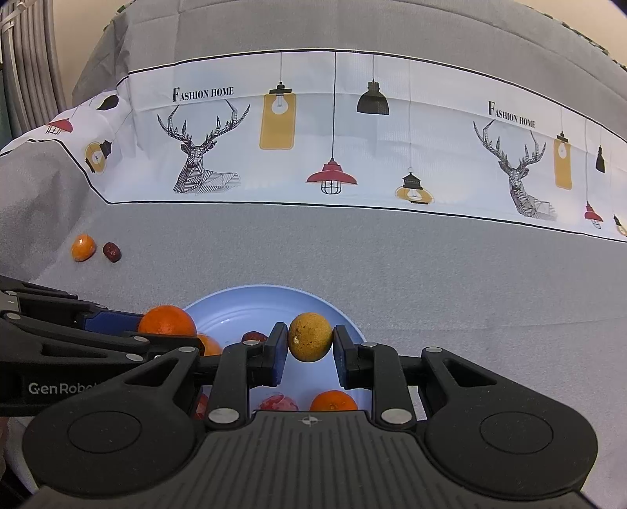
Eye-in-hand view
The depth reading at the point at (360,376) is 0.096 m.
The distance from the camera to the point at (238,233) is 0.388 m.
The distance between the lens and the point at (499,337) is 0.265 m.
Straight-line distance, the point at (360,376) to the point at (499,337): 0.257 m.
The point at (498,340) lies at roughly 0.262 m from the camera.
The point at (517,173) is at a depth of 0.463 m.
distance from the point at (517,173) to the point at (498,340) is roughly 0.394 m
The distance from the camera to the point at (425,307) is 0.300 m.
